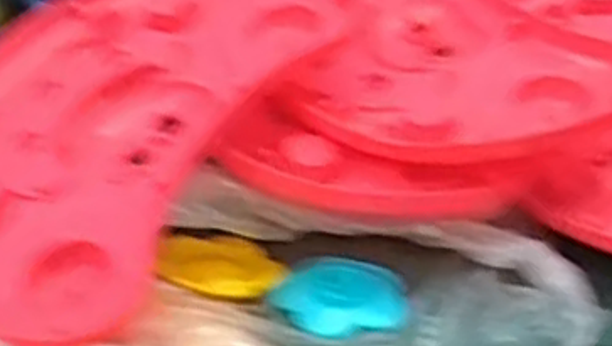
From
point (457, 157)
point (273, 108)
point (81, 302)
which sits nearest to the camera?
point (81, 302)

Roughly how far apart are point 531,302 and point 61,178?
0.29m

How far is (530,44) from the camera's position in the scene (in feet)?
2.22

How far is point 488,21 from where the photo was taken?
2.300 ft

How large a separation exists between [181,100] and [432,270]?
0.656 feet

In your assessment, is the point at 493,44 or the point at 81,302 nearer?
the point at 81,302

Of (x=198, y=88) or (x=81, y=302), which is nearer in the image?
(x=81, y=302)

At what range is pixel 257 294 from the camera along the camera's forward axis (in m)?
0.61

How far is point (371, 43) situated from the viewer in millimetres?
680

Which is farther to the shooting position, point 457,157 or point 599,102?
point 599,102

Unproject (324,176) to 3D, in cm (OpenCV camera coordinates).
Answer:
(1.2, 0.2, 62.5)

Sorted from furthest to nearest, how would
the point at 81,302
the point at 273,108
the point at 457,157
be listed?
the point at 273,108 > the point at 457,157 > the point at 81,302

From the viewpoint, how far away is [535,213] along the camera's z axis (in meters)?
0.65

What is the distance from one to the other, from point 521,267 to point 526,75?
0.15m

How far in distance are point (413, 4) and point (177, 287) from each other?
0.31 meters

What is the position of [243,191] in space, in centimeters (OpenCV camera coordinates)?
(-4.0, 1.2, 62.0)

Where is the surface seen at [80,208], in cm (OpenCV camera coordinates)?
(-13.5, 2.1, 56.9)

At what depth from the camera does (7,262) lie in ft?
1.77

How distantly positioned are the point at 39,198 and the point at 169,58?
13.2cm

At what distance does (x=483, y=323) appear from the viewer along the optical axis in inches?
22.10

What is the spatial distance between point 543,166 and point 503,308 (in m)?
0.11

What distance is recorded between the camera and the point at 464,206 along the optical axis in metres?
0.64

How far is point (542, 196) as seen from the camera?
2.118 ft
